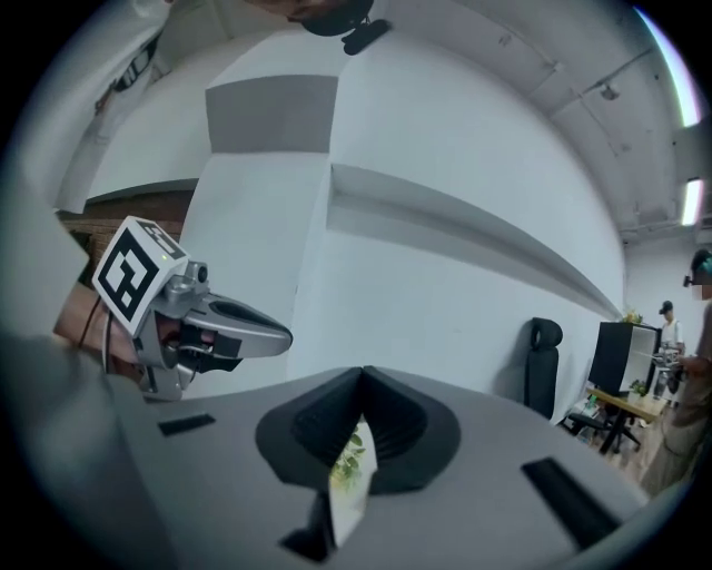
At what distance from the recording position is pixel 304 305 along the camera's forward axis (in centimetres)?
47.9

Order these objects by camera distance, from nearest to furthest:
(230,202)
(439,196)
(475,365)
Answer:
(230,202), (439,196), (475,365)

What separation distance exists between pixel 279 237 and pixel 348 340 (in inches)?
16.31

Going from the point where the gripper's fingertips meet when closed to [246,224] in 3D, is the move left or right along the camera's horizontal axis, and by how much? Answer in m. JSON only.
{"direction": "left", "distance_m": 0.280}

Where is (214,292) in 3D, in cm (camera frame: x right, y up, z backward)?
(-37.8, -2.6, -35.4)

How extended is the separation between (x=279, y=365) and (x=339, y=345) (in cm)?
25.2

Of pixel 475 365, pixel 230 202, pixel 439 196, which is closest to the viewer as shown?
pixel 230 202

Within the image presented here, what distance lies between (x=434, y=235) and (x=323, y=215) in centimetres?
43.2

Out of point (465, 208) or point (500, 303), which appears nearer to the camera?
point (465, 208)

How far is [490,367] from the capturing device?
26.57 inches

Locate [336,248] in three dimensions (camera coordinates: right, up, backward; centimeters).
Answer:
(-8.3, 11.8, -58.3)

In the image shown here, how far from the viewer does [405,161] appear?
1.446ft

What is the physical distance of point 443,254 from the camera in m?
0.63

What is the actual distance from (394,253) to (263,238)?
434mm

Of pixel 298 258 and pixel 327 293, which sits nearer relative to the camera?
pixel 298 258

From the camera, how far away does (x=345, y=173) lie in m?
0.46

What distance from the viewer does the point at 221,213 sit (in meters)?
0.36

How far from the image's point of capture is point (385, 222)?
0.60 meters

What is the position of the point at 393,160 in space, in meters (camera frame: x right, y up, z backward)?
(0.101, 0.366, -0.436)

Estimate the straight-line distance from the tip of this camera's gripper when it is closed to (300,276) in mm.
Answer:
318

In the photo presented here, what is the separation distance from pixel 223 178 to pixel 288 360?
1.761 ft

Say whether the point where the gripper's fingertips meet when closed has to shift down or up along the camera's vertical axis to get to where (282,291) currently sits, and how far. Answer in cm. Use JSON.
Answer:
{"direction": "up", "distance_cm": 3.2}

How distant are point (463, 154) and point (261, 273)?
770 millimetres

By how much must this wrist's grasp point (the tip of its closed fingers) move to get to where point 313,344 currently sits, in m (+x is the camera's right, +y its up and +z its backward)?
(-0.162, -0.174, -0.469)

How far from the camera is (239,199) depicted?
0.36 m

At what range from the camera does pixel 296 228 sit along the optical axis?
1.247ft

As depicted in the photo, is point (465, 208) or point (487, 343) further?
point (487, 343)
